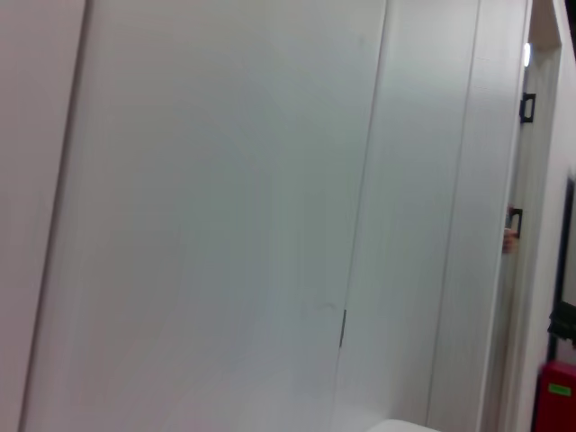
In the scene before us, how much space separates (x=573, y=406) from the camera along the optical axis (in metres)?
1.620

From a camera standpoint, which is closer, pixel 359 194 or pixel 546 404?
pixel 359 194

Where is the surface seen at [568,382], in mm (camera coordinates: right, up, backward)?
(844, -486, -1632)

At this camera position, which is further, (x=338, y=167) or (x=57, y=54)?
(x=338, y=167)

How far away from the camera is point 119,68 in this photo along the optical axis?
338 mm

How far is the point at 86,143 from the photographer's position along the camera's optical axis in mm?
325

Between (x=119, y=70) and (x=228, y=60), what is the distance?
10.6 centimetres

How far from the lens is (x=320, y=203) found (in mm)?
569

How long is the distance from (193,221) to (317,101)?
0.198 m

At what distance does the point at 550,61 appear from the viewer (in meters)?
1.406

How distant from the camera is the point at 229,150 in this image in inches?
17.12

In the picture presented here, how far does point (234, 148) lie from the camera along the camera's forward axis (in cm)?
44.1

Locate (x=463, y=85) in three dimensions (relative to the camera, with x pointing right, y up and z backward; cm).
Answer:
(29.6, 21.6, -90.0)

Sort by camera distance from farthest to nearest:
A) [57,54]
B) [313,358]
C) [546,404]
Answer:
[546,404] → [313,358] → [57,54]

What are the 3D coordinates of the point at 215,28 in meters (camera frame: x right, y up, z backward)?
(-0.049, 0.140, -0.405)

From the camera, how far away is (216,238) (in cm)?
43.7

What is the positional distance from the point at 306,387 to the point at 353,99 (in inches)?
12.47

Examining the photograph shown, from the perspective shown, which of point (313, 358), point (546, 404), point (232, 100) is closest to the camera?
point (232, 100)

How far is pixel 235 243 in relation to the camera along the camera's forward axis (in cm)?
45.8

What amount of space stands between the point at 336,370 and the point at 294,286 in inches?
6.22

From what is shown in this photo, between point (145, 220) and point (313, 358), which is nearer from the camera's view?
point (145, 220)

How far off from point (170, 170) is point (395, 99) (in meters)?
0.394

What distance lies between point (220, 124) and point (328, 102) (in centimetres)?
16.7
